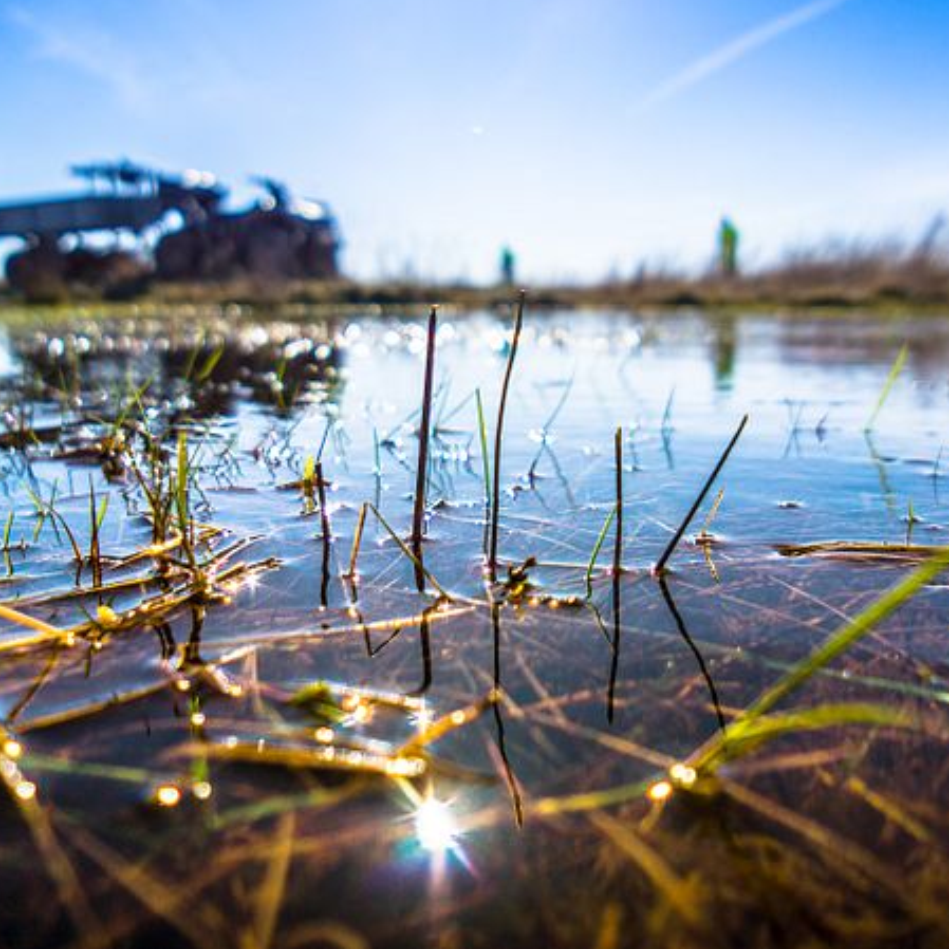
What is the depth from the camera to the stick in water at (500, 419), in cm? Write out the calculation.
Edges: (519, 294), (488, 579)
Actual size parallel to the image plane ≈ 14.5 cm
Size in the image = √((519 - 488)² + (579 - 294)²) = 287 px
Focal length ≈ 910 px
Depth = focal length × actual size / size in the image = 910 × 14.5 / 287 = 46.0 cm
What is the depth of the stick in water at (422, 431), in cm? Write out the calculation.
Edges: (428, 313), (415, 586)
Actual size parallel to the image plane ≈ 14.2 cm
Size in the image = √((428 - 415)² + (586 - 313)²) = 273 px
Depth = focal length × actual size / size in the image = 910 × 14.2 / 273 = 47.3 cm
